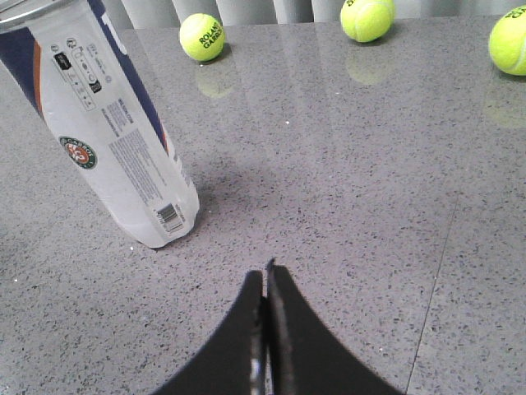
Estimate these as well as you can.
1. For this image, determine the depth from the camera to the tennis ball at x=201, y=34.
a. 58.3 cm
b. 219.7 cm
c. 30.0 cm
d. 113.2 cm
a.
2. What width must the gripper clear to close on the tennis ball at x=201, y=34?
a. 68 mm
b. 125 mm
a.
